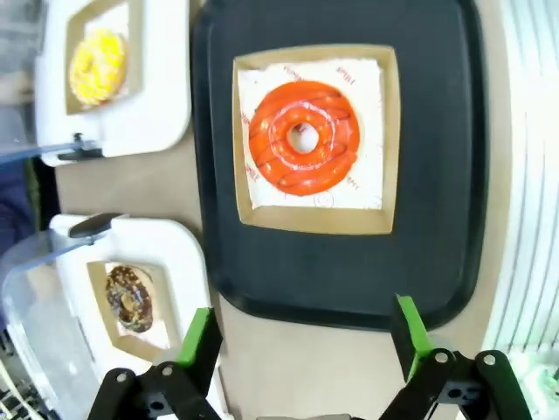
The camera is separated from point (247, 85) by 26 centimeters.
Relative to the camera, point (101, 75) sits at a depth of 29 centimeters.
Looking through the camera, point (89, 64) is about 30 centimeters away.
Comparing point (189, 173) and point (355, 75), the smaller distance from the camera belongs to point (355, 75).
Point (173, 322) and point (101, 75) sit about 31 centimeters from each other.
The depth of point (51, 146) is 28 centimeters.
